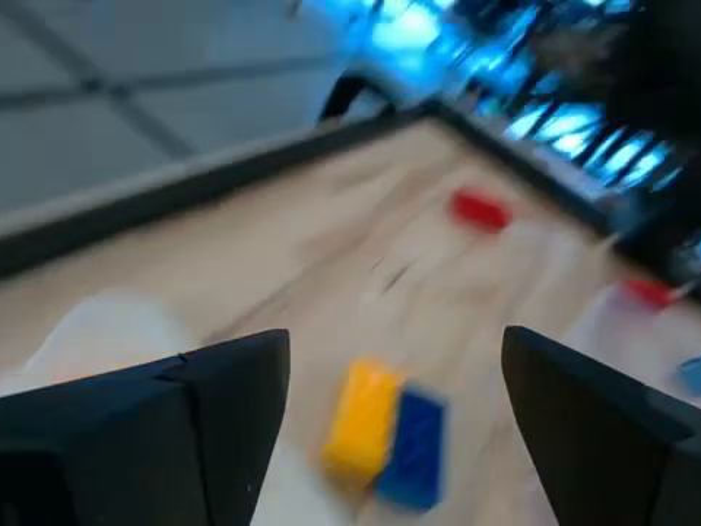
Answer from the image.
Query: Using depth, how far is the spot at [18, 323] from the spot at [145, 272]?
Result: ~7.7 centimeters
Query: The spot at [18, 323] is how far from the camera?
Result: ~25.6 centimeters
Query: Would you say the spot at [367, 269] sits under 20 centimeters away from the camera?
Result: no
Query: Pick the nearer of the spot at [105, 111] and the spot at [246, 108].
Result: the spot at [105, 111]
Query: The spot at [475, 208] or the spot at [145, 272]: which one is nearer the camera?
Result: the spot at [145, 272]
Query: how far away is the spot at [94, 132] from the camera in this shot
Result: ~173.8 centimeters
